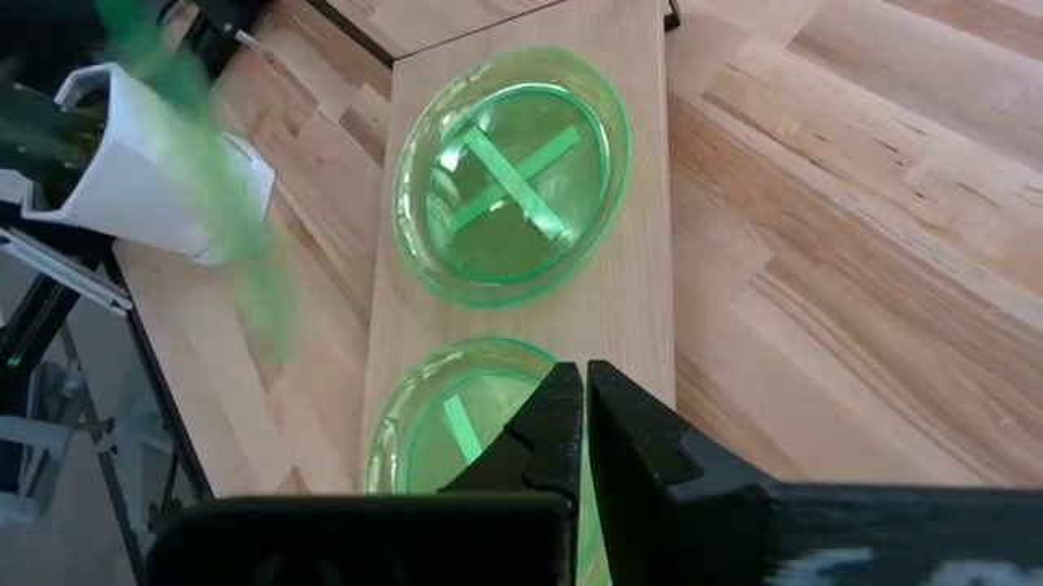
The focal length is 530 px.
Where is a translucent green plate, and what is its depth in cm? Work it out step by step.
Location: (515, 153)
Opposite edges: (415, 273), (606, 81)
Span in pixels = sqrt((606 - 415)**2 + (273 - 81)**2) = 271 px
Actual span ~ 15.8 cm
Distance from the camera = focal length * actual span / span in pixels = 530 * 15.8 / 271 = 30.9 cm
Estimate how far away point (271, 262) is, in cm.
48.6
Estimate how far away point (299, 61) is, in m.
0.526
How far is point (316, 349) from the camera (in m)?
0.435
